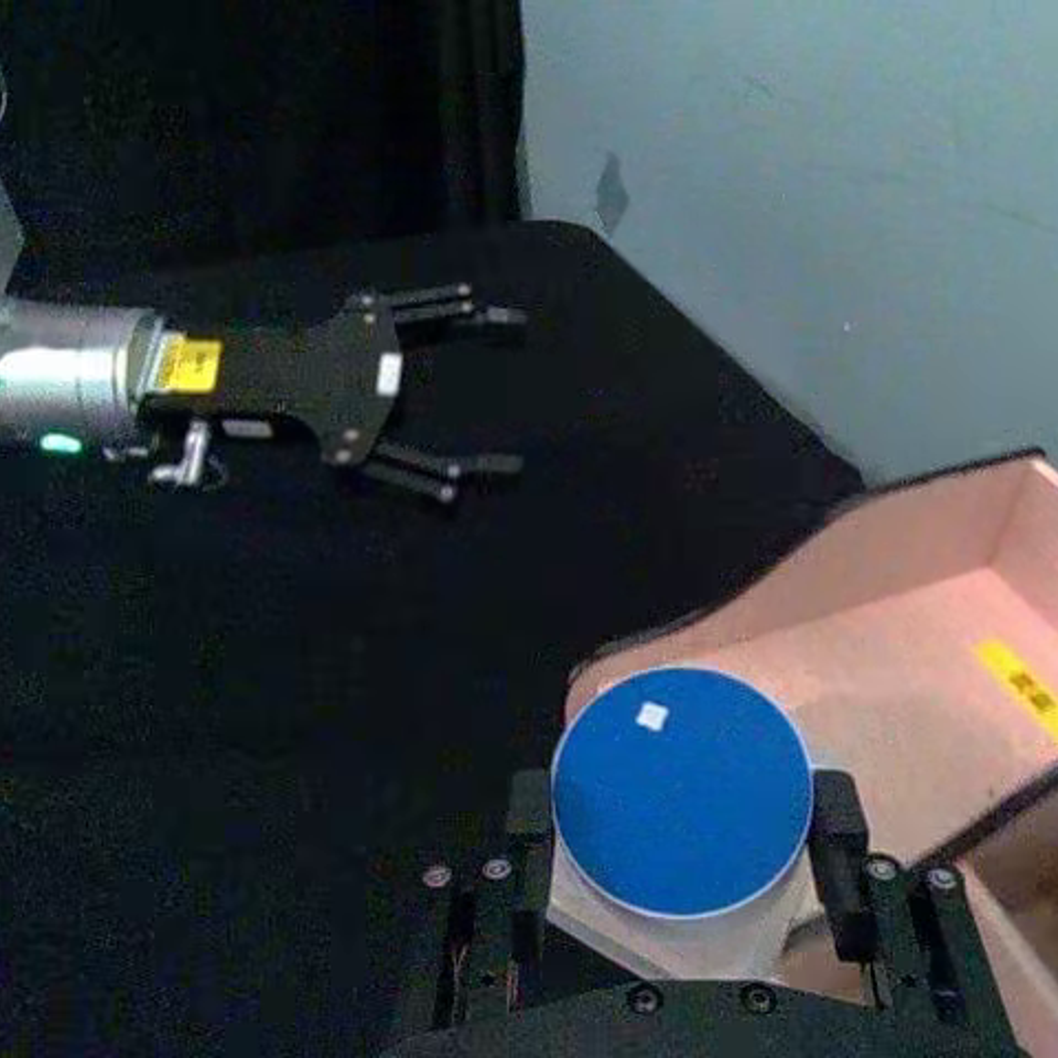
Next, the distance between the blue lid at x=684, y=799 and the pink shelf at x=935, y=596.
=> About 8.5 inches.
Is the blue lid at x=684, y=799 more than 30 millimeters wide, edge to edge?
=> yes
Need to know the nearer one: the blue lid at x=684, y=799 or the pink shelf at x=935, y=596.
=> It looks like the blue lid is nearer.
